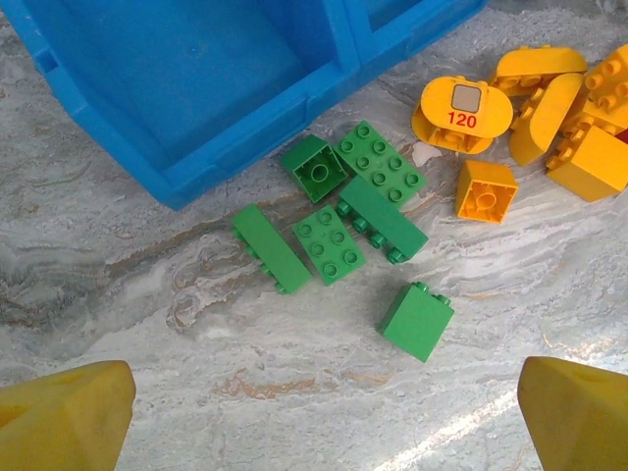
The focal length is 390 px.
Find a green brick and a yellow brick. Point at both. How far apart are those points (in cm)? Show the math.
Green brick: at (253, 230), depth ~ 25.3 cm
Yellow brick: at (587, 164), depth ~ 25.5 cm
Offset in the image plane ~ 22.7 cm
Depth offset = 25.5 - 25.3 = 0.2 cm
Distance = sqrt(offset in the image plane**2 + depth offset**2) = sqrt(22.7**2 + 0.2**2) = 22.7 cm
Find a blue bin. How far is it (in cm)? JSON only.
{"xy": [188, 88], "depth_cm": 29.9}
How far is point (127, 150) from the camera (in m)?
0.21
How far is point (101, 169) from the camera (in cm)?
29.5
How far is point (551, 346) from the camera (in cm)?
26.8
